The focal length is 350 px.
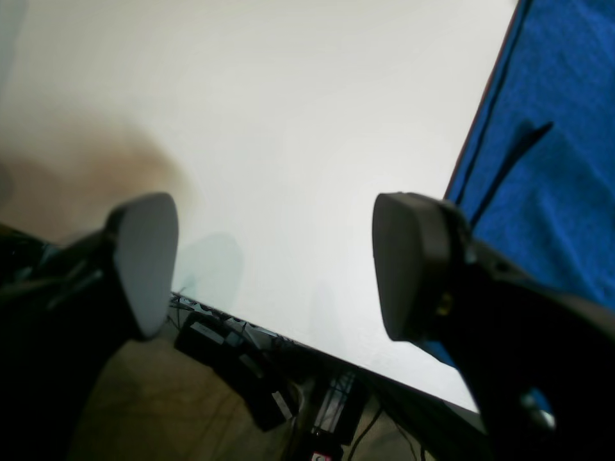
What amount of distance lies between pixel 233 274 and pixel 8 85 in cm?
14.8

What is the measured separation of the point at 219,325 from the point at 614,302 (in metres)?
0.785

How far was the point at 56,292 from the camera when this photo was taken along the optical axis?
6.0 cm

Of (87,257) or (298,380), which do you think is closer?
(87,257)

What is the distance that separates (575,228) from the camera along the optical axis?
0.766 ft

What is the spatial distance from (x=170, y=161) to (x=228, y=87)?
0.169 ft

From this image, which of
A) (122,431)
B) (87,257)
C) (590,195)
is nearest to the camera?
(87,257)

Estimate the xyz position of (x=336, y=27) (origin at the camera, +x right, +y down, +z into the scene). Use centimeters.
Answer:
(1.6, -11.7, 20.3)

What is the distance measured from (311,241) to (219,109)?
0.088 m

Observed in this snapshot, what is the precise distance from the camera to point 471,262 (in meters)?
0.076

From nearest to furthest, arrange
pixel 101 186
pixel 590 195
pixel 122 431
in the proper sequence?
pixel 101 186
pixel 590 195
pixel 122 431

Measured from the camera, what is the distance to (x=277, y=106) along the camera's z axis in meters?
0.194

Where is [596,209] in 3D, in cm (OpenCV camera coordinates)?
(18.5, -1.4, 23.5)

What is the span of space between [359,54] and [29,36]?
0.174 meters

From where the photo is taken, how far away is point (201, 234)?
0.184m

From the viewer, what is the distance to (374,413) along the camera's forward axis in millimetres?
952

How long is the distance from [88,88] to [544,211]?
0.894ft

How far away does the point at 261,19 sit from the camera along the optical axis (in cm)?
19.4

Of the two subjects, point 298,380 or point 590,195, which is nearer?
point 590,195

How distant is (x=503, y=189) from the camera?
0.726ft

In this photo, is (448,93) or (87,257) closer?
(87,257)

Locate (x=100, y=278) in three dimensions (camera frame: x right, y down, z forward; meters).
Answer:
(-0.042, 0.010, 0.068)

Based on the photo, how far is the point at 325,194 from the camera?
0.199 m
